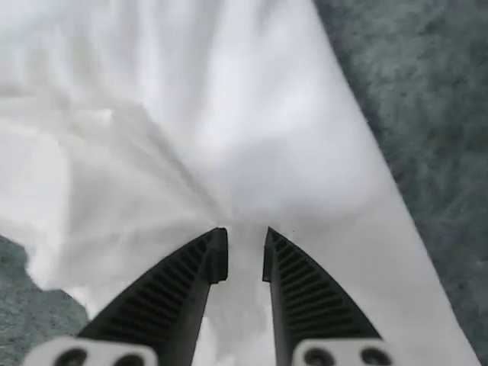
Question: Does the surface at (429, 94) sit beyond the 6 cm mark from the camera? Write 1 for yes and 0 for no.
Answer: 1

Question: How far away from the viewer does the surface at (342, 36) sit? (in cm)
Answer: 10.0 cm

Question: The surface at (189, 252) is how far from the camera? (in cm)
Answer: 11.2 cm

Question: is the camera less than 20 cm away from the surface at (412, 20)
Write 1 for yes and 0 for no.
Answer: 1

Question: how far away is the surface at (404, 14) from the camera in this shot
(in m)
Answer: 0.098 m

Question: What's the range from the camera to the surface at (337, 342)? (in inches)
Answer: 3.0 in

